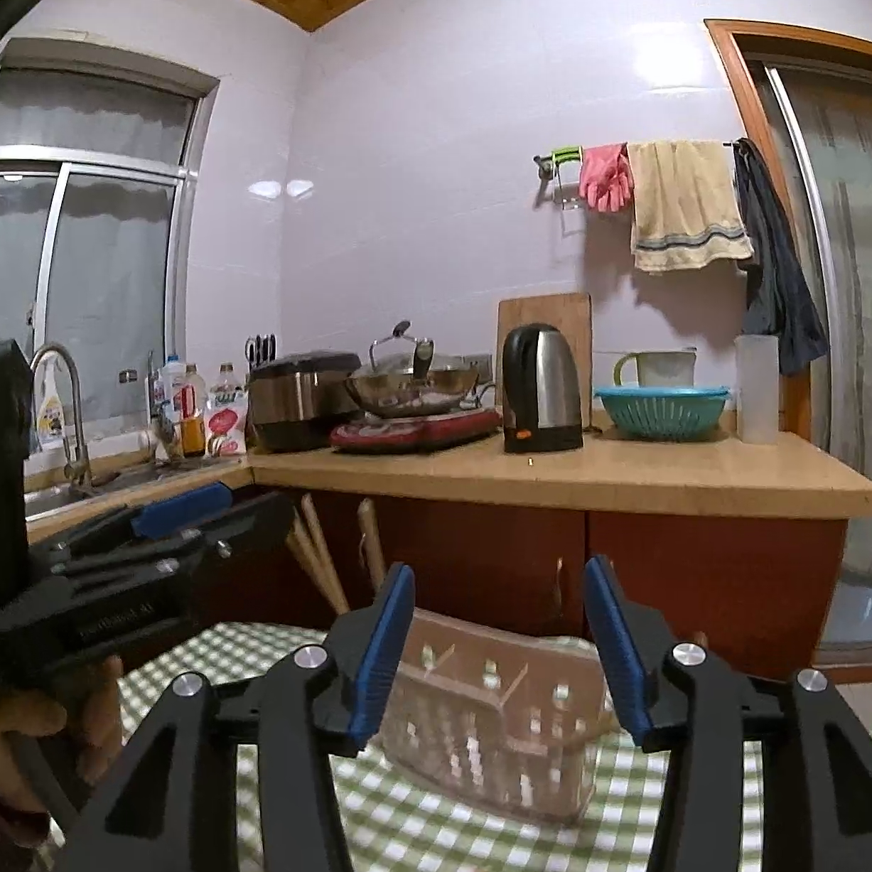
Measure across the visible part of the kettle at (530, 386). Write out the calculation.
Real size ≈ 13.6 cm
Edges: (503, 388), (578, 385)
Apparent size = √((578 − 503)² + (388 − 385)²) = 75 px
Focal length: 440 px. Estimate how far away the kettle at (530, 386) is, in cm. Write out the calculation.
Distance from the camera = focal length × real size / apparent size = 440 × 13.6 / 75 = 79.8 cm
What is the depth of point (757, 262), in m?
0.785
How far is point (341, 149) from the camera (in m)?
1.282
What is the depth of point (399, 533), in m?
0.717
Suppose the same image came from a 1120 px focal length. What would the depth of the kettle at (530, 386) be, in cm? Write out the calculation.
Distance from the camera = focal length × real size / apparent size = 1120 × 13.6 / 75 = 203.1 cm
